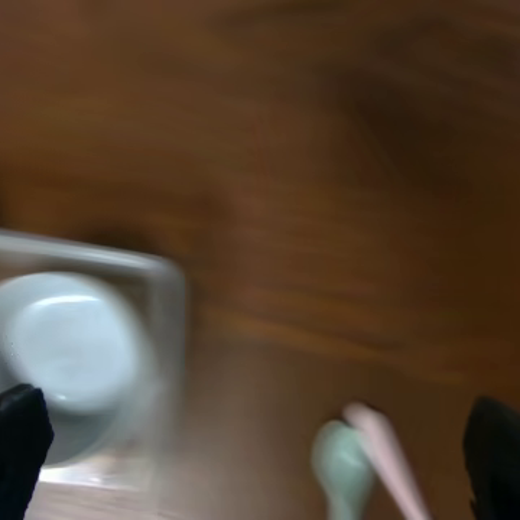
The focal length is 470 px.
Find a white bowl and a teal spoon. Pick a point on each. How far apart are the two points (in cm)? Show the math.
White bowl: pixel (49, 334), depth ≈ 33.1 cm
Teal spoon: pixel (343, 467), depth ≈ 35.2 cm
Offset across the image ≈ 23.6 cm
Depth offset = 35.2 − 33.1 = 2.1 cm
Total distance = √(offset across the image² + depth offset²) = √(23.6² + 2.1²) = 23.7 cm
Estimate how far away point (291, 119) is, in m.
0.373
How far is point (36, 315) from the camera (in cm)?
32.9
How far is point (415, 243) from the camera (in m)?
0.370
